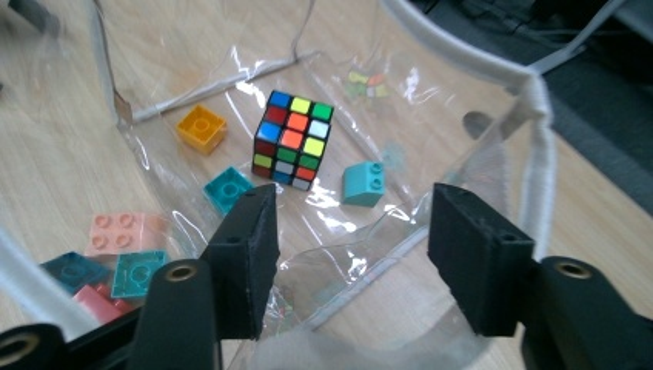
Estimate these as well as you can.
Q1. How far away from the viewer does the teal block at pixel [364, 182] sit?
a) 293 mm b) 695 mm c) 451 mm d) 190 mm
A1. a) 293 mm

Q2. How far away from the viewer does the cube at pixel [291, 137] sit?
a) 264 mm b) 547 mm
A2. a) 264 mm

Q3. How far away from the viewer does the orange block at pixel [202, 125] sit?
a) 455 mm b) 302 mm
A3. b) 302 mm

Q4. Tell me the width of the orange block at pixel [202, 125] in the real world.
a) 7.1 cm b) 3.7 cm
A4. b) 3.7 cm

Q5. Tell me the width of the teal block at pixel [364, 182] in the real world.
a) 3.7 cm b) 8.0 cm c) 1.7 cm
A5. a) 3.7 cm

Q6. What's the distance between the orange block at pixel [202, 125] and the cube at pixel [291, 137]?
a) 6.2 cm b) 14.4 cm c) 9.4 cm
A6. c) 9.4 cm

